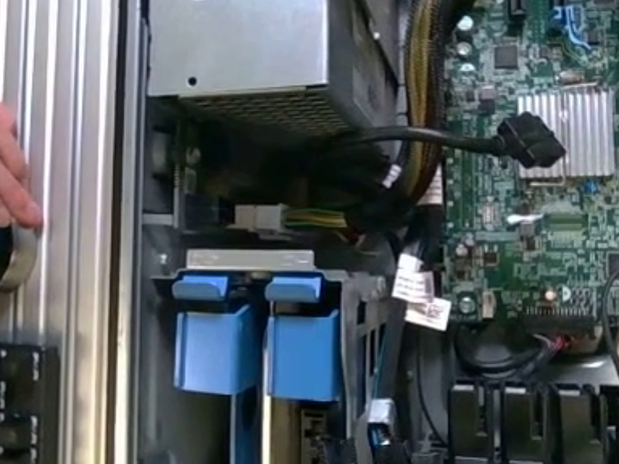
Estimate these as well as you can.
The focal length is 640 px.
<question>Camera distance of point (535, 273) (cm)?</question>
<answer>31.7 centimeters</answer>
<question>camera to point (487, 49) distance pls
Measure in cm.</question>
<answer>32.9 centimeters</answer>
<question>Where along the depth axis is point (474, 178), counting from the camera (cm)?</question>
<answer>32.7 centimeters</answer>
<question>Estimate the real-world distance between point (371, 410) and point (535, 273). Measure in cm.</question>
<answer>12.1 centimeters</answer>
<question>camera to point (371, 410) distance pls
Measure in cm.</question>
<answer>25.1 centimeters</answer>
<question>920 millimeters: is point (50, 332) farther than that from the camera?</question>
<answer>no</answer>
